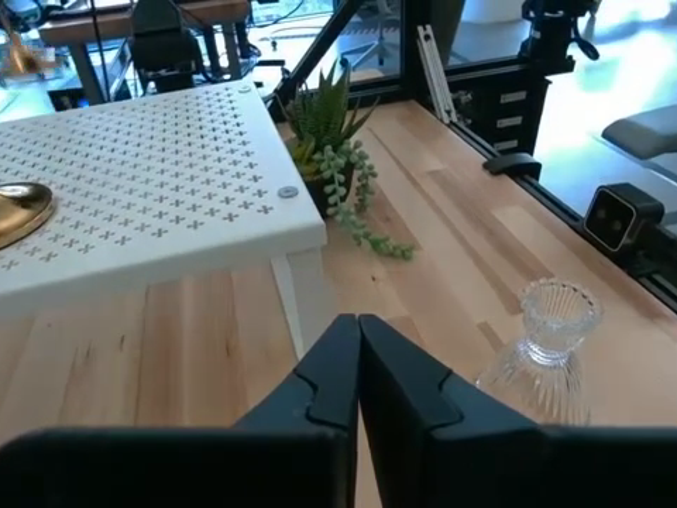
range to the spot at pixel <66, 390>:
33.4 centimeters
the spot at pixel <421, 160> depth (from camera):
58.6 centimeters
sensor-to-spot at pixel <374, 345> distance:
8.8 centimeters
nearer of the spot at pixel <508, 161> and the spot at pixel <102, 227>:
The spot at pixel <102, 227>
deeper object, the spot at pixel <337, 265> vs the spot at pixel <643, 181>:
The spot at pixel <643, 181>
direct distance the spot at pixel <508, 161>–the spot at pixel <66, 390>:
50.5 centimeters
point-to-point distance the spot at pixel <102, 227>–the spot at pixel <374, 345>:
17.7 centimeters
